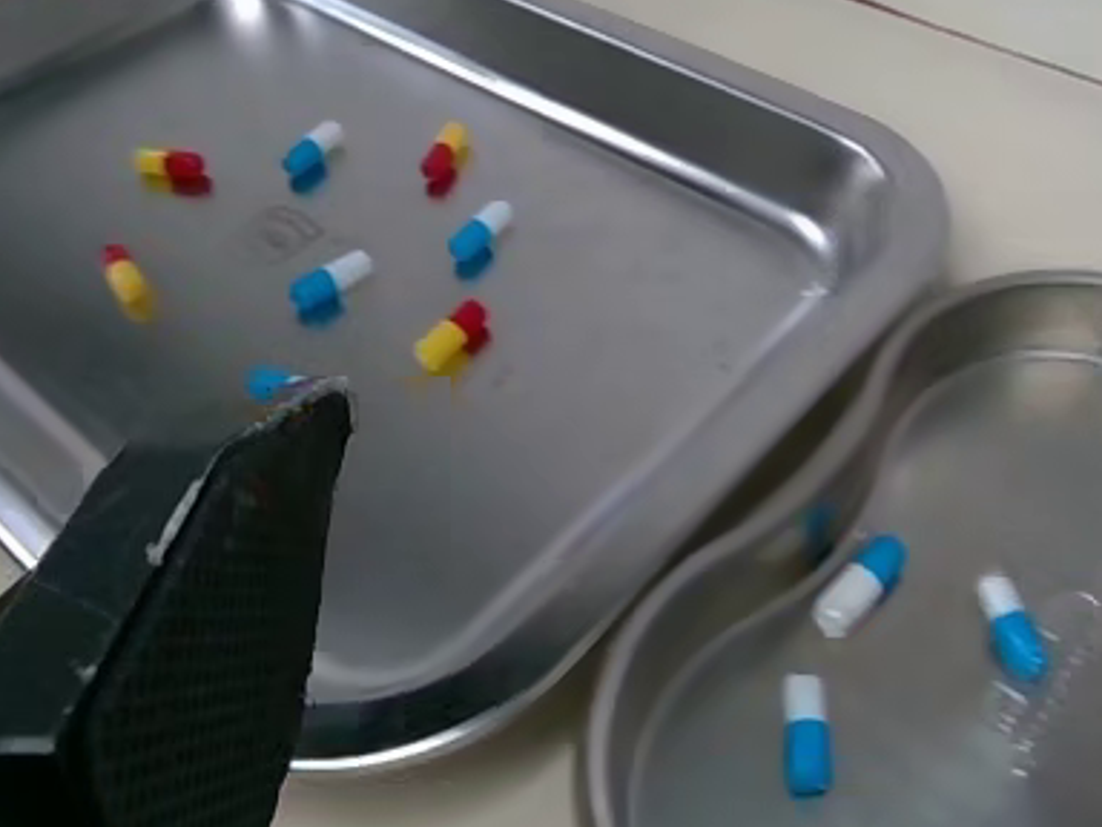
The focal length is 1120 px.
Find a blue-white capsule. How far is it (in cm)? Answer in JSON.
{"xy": [802, 690], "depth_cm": 19.5}
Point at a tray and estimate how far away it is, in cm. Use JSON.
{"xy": [721, 236], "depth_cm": 29.1}
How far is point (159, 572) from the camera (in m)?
0.065
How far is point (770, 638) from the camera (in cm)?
20.5
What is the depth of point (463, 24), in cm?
35.0
